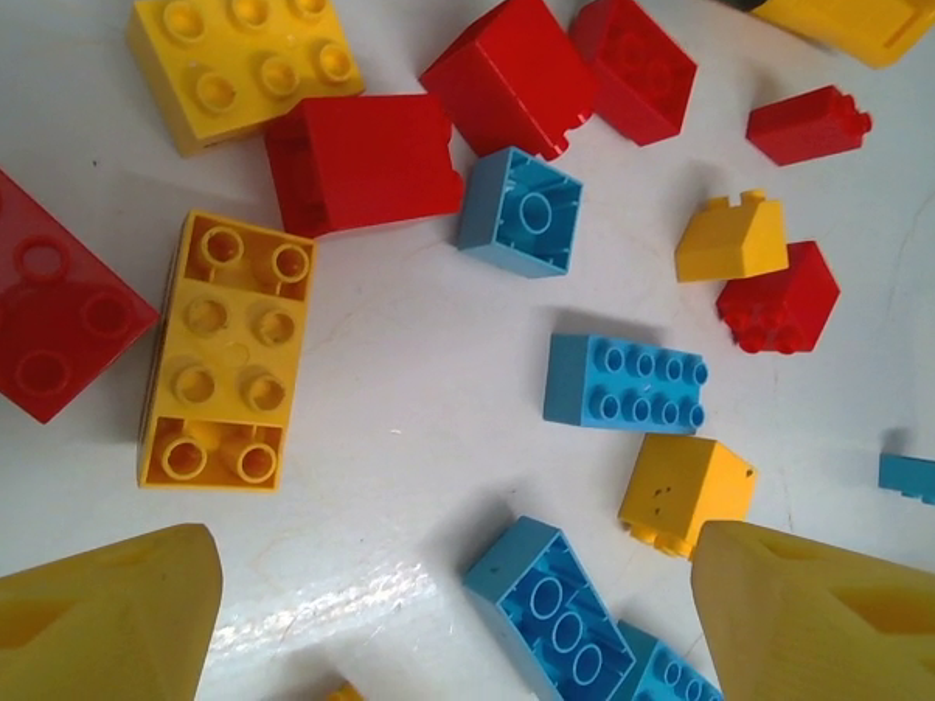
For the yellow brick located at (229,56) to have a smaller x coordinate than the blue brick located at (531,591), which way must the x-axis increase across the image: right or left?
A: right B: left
A: right
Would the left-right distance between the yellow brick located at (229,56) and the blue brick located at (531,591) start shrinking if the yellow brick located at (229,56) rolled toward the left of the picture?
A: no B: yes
A: no
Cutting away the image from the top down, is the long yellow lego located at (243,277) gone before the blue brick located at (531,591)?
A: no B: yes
B: yes
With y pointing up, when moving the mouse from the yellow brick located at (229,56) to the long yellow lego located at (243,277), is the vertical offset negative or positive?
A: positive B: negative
B: negative
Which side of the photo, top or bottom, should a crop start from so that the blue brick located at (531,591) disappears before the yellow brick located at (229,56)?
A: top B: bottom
B: bottom
